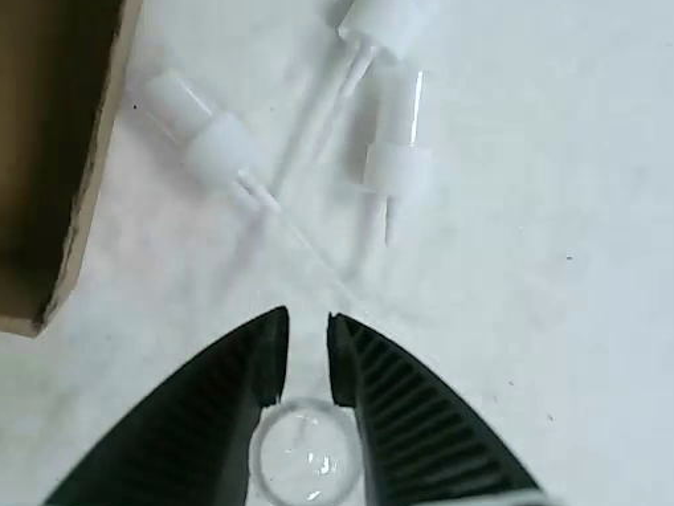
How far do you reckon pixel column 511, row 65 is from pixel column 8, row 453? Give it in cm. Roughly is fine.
22
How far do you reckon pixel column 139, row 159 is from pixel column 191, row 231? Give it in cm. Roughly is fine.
3
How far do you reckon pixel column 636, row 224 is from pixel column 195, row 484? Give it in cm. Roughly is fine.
20
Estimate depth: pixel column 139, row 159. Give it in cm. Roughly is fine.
20
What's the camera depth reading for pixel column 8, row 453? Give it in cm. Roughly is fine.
21
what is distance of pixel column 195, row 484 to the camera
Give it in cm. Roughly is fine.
9
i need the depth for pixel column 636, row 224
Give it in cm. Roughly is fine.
23
